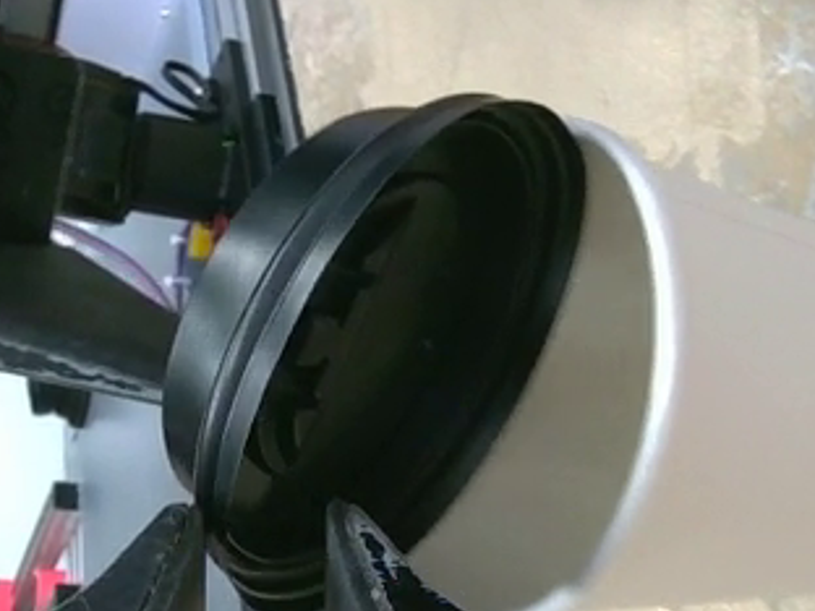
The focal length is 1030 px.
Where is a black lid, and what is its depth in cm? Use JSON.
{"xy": [369, 314], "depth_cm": 14.4}
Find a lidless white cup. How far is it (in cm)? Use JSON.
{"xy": [769, 406], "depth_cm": 14.2}
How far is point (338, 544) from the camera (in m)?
0.124
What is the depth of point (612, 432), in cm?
14.2
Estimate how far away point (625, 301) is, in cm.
14.4
